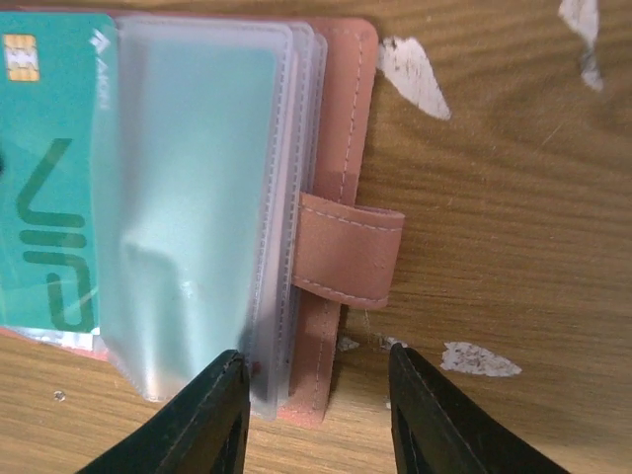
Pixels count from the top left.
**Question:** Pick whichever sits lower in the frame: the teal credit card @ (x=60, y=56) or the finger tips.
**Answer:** The finger tips

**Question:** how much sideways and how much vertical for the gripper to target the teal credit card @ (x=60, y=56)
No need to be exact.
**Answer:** Left 65 millimetres, up 70 millimetres

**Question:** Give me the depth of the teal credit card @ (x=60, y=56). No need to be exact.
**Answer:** 95 millimetres

